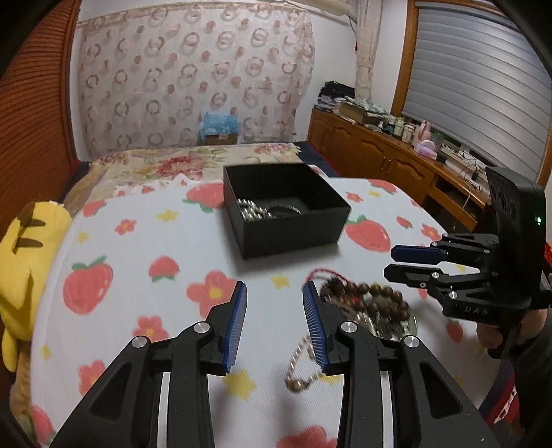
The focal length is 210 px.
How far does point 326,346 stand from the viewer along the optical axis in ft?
0.223

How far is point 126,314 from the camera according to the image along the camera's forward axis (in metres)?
0.156

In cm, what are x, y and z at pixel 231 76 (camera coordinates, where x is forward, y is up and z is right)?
(154.2, 147.3, -41.1)

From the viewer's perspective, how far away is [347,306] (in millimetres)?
177

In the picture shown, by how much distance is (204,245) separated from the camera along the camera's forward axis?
239 mm

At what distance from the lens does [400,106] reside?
4.772 ft

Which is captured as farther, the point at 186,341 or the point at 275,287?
the point at 275,287

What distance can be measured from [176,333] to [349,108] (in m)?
1.970

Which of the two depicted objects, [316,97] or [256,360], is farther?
[316,97]

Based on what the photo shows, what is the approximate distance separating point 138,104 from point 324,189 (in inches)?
79.64

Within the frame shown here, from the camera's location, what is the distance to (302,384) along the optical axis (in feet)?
0.449

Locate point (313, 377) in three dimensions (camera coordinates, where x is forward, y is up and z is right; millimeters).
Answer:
(143, -117, 31)

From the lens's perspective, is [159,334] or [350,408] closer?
[350,408]

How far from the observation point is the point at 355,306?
17.9 cm

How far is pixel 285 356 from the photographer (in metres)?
0.156

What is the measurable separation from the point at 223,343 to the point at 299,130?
2.411m

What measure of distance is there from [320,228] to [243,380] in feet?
0.574
